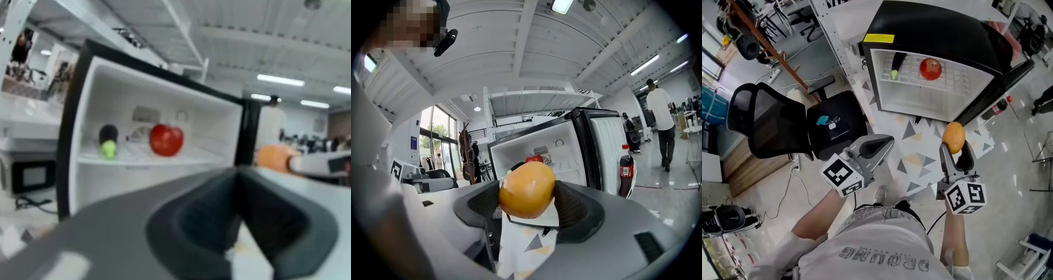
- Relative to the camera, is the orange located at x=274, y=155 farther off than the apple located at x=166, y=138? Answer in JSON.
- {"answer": false}
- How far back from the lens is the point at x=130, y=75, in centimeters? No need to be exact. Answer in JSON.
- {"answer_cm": 28}
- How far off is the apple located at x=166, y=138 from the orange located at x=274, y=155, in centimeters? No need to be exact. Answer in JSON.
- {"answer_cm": 22}
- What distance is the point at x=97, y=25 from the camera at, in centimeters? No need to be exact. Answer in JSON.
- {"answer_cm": 53}
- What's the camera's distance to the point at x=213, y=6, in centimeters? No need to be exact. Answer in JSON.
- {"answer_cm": 183}
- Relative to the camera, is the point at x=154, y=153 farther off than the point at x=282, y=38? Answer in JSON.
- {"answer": false}
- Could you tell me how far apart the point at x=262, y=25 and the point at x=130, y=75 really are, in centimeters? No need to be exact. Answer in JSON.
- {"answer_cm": 271}
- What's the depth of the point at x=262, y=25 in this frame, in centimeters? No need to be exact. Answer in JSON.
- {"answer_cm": 183}
